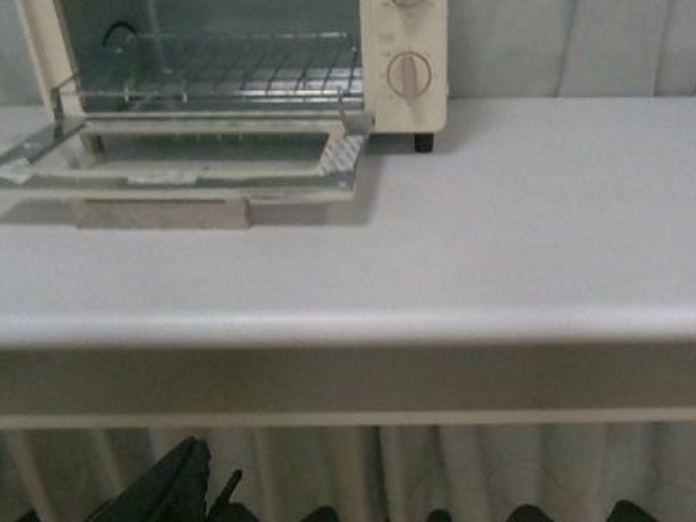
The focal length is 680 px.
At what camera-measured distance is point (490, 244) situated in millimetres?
489

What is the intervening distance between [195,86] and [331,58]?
0.467 feet

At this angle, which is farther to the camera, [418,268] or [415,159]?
[415,159]

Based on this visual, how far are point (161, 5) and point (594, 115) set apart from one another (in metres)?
0.469

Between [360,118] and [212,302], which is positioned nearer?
[212,302]

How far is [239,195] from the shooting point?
0.493 m

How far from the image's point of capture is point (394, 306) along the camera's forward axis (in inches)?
16.55

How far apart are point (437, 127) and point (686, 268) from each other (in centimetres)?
25.1

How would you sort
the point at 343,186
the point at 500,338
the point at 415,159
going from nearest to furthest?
1. the point at 500,338
2. the point at 343,186
3. the point at 415,159

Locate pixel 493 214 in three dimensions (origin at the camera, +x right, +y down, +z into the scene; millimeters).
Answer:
(116, -37, 533)

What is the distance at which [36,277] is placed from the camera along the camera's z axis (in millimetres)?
477

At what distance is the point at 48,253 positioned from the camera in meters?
0.504

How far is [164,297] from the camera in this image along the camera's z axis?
1.464 ft

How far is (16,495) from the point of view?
1.084 metres

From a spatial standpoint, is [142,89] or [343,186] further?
[142,89]

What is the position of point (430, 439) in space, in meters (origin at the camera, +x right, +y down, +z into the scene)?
(0.114, 0.245, 0.918)

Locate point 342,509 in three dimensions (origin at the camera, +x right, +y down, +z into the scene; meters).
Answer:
(-0.008, 0.368, 0.994)

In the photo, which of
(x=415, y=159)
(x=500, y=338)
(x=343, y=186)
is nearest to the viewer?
(x=500, y=338)

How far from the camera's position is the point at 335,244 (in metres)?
0.496

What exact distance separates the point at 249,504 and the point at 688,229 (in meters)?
0.776

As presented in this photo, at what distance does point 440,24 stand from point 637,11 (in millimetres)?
266

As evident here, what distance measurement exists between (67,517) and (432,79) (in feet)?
2.856

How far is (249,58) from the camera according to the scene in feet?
2.377
